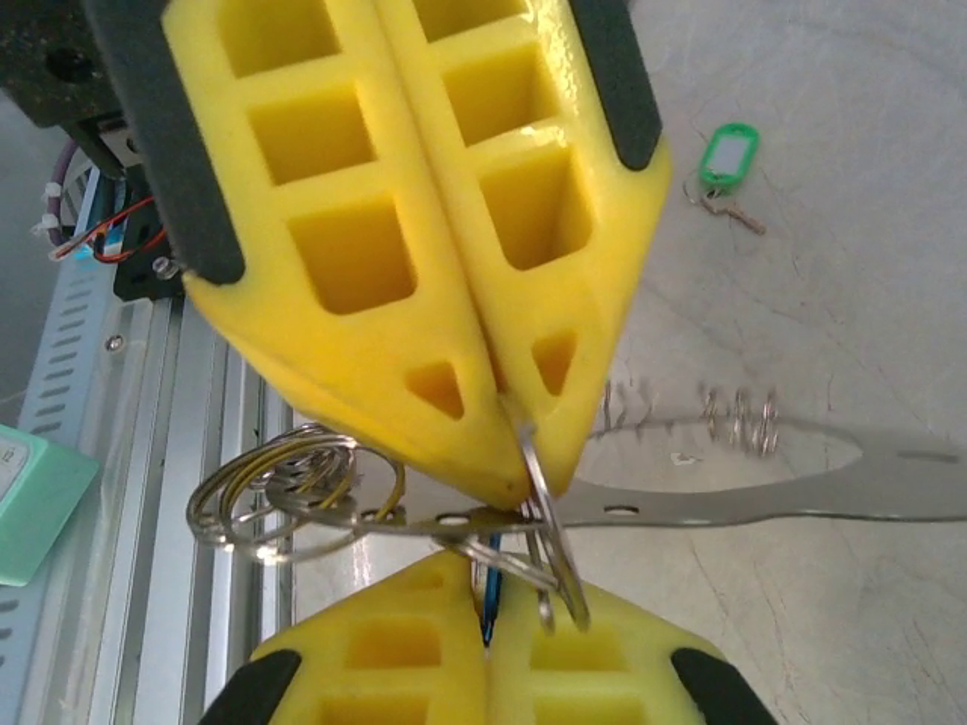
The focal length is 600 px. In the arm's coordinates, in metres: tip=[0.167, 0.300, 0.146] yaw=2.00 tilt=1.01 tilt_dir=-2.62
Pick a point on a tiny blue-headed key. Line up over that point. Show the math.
Tiny blue-headed key: at (488, 620)
Spot straight below the gripper: (486, 588)
Gap right in the image ≈ 0.003 m
Gap up in the image ≈ -0.008 m
Image right, in the arm's axes = (cos(yaw), sin(yaw)) = (cos(2.00), sin(2.00)) = (-0.416, 0.909)
Image up, in the arm's axes = (-sin(yaw), cos(yaw)) = (-0.909, -0.416)
Move = gap right * image right + gap up * image up = 0.003 * (-0.416, 0.909) + (-0.008) * (-0.909, -0.416) = (0.006, 0.006) m
Target = tip + move = (0.167, 0.300) + (0.006, 0.006) = (0.173, 0.306) m
Distance to move = sqrt(0.006^2 + 0.006^2) = 0.008 m
Lined up to begin with (within 0.02 m)? 0.008 < 0.02, so yes
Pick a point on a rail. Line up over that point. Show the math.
Rail: at (168, 393)
Spot straight below the gripper: (486, 588)
Gap right in the image ≈ -0.184 m
Gap up in the image ≈ 0.126 m
Image right, in the arm's axes = (cos(yaw), sin(yaw)) = (cos(2.00), sin(2.00)) = (-0.416, 0.909)
Image up, in the arm's axes = (-sin(yaw), cos(yaw)) = (-0.909, -0.416)
Move = gap right * image right + gap up * image up = -0.184 * (-0.416, 0.909) + 0.126 * (-0.909, -0.416) = (-0.038, -0.220) m
Target = tip + move = (0.167, 0.300) + (-0.038, -0.220) = (0.129, 0.080) m
Distance to move = sqrt((-0.038)^2 + (-0.220)^2) = 0.223 m
Lined up to begin with (within 0.02 m)? 0.223 >= 0.02, so no
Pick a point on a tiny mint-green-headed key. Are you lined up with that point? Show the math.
Tiny mint-green-headed key: at (729, 154)
Spot straight below the gripper: (486, 588)
Gap right in the image ≈ 0.108 m
Gap up in the image ≈ 0.223 m
Image right, in the arm's axes = (cos(yaw), sin(yaw)) = (cos(2.00), sin(2.00)) = (-0.416, 0.909)
Image up, in the arm's axes = (-sin(yaw), cos(yaw)) = (-0.909, -0.416)
Move = gap right * image right + gap up * image up = 0.108 * (-0.416, 0.909) + 0.223 * (-0.909, -0.416) = (-0.248, 0.005) m
Target = tip + move = (0.167, 0.300) + (-0.248, 0.005) = (-0.081, 0.305) m
Distance to move = sqrt((-0.248)^2 + 0.005^2) = 0.248 m
Lined up (within 0.02 m)? 0.248 >= 0.02, so no
